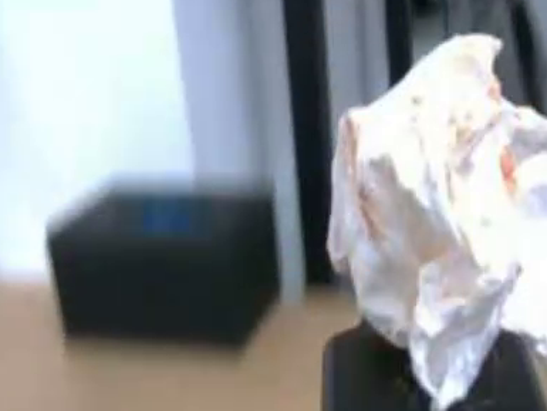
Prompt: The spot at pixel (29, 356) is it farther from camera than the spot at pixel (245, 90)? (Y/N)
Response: N

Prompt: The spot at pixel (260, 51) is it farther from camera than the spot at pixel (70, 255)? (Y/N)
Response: Y

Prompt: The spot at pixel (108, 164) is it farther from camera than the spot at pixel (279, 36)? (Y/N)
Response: N

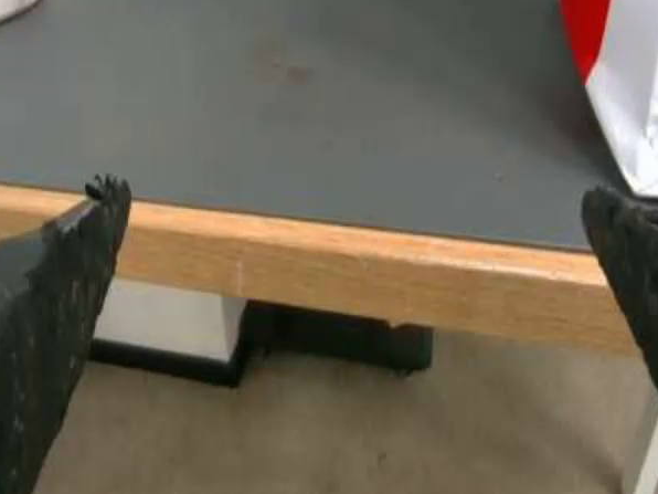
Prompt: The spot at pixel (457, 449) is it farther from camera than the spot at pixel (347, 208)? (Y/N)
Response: Y

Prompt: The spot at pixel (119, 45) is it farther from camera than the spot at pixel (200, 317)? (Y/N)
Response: N

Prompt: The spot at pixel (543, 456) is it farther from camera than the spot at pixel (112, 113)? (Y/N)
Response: Y

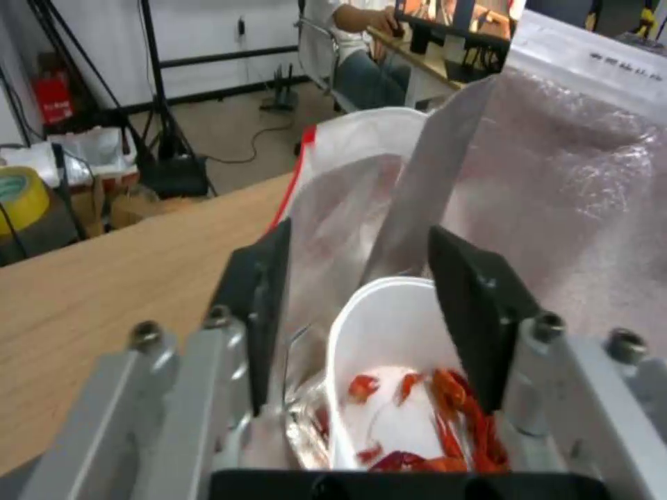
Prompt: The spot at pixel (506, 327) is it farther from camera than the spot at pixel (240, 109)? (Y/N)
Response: N

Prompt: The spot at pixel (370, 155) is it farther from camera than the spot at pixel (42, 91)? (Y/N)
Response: N

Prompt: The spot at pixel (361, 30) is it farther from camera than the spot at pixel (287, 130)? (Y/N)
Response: N

